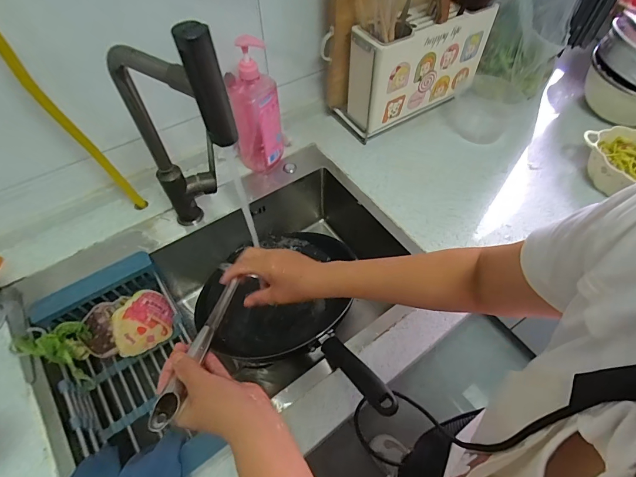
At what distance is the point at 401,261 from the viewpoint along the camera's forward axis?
453 mm

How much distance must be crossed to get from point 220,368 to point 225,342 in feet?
0.970

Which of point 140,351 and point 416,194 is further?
point 416,194

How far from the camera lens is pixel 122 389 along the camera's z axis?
0.645 m

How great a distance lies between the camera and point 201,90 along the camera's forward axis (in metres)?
0.393

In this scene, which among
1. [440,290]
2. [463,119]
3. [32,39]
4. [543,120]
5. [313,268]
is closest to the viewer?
[440,290]

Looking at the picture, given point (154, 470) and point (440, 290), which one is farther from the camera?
point (154, 470)

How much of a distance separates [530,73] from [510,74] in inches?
2.05

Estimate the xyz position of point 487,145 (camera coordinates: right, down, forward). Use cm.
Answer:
(42.2, -23.0, 85.3)

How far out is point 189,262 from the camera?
2.725 ft

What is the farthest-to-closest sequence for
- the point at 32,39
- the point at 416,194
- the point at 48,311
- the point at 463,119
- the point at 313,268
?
the point at 463,119 > the point at 416,194 > the point at 48,311 > the point at 32,39 > the point at 313,268

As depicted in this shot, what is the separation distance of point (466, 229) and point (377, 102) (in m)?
0.336

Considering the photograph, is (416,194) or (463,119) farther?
(463,119)

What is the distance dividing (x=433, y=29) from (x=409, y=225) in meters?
0.395

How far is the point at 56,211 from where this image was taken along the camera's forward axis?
2.332 ft

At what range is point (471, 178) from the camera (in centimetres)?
79.3

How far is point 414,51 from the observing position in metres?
0.703

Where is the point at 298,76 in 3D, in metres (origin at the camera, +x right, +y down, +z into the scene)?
(-0.040, -0.373, 0.837)

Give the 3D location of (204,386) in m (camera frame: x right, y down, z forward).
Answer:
(-0.110, 0.147, 0.369)

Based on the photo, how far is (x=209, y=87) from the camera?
39.4 centimetres

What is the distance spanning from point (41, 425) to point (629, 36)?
4.497ft

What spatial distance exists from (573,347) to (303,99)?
0.792 meters

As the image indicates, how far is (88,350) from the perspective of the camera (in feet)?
2.153
